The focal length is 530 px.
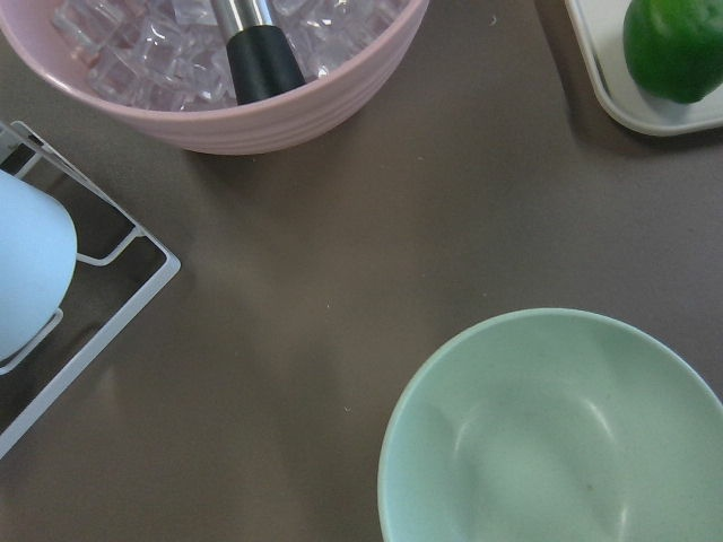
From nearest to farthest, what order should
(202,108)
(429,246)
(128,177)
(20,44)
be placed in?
(20,44) < (202,108) < (429,246) < (128,177)

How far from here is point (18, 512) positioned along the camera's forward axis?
25.6cm

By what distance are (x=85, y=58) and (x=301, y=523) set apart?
24.6cm

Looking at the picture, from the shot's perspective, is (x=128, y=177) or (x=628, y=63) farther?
(x=128, y=177)

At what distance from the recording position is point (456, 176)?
28.4cm

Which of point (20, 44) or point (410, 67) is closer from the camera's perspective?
point (20, 44)

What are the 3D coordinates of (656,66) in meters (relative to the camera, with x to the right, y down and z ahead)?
(0.143, -0.101, 0.254)

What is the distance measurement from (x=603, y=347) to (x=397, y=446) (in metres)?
0.095

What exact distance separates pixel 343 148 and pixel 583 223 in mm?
134

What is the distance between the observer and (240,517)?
0.249m

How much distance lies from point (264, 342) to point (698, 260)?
22.3cm

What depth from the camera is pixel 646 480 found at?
0.227 metres

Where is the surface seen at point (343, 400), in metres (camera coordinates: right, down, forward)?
(-0.009, 0.062, 0.259)

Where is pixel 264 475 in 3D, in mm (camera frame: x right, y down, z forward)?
(-47, 97, 253)

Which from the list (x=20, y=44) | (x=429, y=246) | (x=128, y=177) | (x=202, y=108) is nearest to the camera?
(x=20, y=44)

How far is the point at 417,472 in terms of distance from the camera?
0.223 meters

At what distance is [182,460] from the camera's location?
0.257m

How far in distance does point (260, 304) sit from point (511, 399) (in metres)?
0.133

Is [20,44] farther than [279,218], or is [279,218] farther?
[279,218]

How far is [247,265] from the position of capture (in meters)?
0.279

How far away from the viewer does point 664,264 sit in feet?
0.869

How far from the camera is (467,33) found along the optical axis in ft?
1.000

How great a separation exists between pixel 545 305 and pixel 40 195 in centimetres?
22.7
